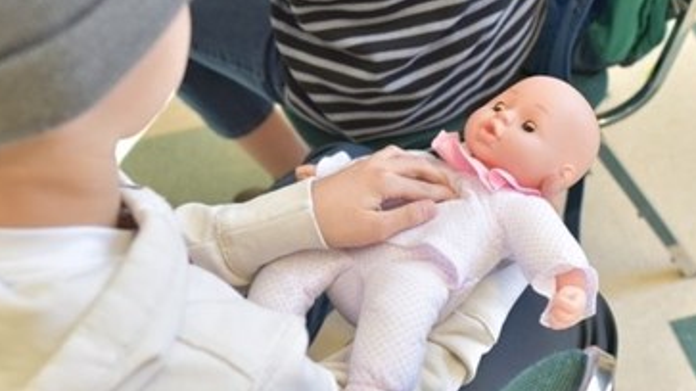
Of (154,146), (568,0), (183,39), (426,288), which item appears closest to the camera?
(183,39)

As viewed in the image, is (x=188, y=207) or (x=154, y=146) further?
(x=154, y=146)

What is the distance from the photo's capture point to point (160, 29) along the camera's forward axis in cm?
58

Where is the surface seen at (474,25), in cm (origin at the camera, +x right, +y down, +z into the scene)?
(13, -18, 110)

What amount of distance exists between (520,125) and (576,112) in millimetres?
60

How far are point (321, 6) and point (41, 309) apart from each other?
594 mm

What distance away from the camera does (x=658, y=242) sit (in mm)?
1682

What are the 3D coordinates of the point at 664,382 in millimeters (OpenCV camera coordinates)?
(473, 279, 1518)

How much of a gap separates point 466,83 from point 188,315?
0.59 m

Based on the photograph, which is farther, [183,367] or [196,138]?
[196,138]

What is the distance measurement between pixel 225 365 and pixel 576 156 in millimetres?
535

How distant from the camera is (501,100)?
1069mm

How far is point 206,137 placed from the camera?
75.7 inches

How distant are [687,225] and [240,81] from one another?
2.67 ft

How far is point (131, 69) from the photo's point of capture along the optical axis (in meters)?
0.58

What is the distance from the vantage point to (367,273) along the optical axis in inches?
38.5

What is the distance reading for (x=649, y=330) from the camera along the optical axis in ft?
5.16

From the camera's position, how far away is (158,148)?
75.3 inches

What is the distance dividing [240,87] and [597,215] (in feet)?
2.16

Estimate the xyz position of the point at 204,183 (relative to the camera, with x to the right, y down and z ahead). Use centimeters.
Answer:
(-25, -2, 185)

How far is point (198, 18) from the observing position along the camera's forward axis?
1289mm

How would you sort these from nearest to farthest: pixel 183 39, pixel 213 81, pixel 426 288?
pixel 183 39
pixel 426 288
pixel 213 81

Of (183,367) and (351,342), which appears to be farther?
(351,342)
